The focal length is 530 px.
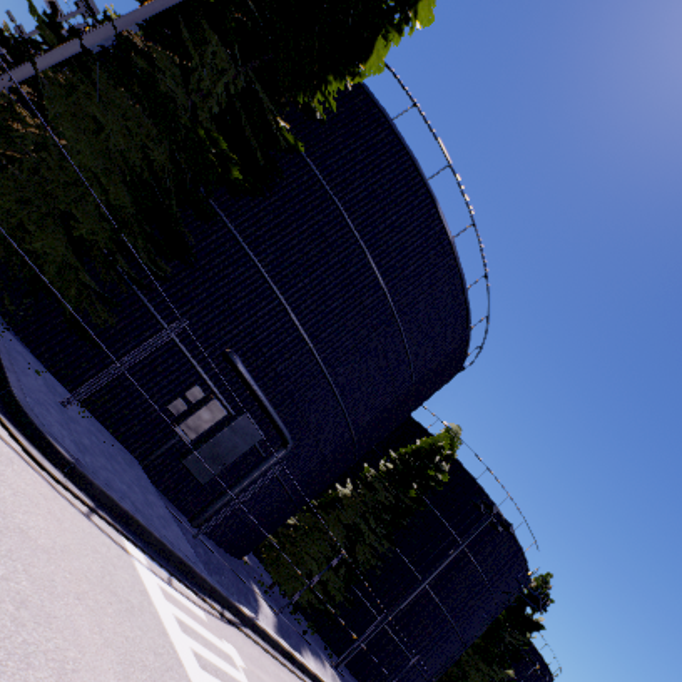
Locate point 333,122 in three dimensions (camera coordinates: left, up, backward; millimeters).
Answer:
(176, 6420, -17067)

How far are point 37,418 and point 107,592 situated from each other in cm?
329

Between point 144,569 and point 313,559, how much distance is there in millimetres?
13620

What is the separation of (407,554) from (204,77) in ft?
80.6

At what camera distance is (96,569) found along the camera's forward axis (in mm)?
6369

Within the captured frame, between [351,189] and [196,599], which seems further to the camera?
[351,189]

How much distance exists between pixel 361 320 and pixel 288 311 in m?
2.56

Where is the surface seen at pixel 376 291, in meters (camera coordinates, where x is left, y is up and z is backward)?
(-1.18, 1.50, -17.42)

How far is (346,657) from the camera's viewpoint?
21.6 meters

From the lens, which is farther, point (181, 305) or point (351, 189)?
point (351, 189)

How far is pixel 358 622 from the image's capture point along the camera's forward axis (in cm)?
2692

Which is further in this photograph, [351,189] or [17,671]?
[351,189]

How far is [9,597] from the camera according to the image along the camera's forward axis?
420 cm

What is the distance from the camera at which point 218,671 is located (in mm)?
7427

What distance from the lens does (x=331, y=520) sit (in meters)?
22.3

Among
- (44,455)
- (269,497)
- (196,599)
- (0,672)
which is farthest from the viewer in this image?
(269,497)

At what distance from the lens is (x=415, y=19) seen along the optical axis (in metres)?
14.8

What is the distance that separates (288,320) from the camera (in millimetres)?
16154

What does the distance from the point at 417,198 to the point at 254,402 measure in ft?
27.1

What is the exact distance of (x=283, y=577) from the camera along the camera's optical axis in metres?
20.9

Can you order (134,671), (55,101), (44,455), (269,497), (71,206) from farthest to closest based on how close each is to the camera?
(269,497), (71,206), (55,101), (44,455), (134,671)

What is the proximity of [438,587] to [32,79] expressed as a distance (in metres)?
28.0

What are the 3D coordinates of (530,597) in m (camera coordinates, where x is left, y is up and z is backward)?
(-11.98, -16.18, -31.39)
